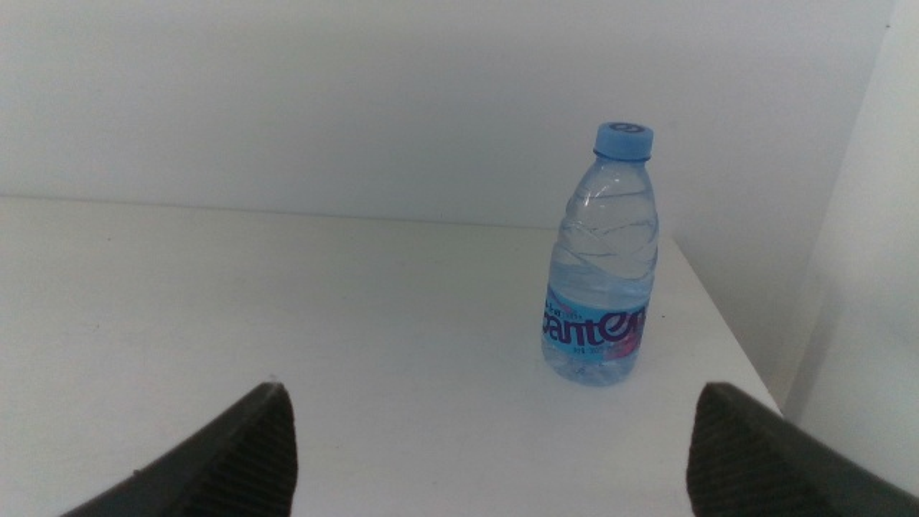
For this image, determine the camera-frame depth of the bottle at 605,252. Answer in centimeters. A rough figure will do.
Somewhere near 37 cm.
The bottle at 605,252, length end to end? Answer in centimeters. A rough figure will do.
Maybe 16 cm.
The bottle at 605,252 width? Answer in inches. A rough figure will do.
Best guess: 2 in.
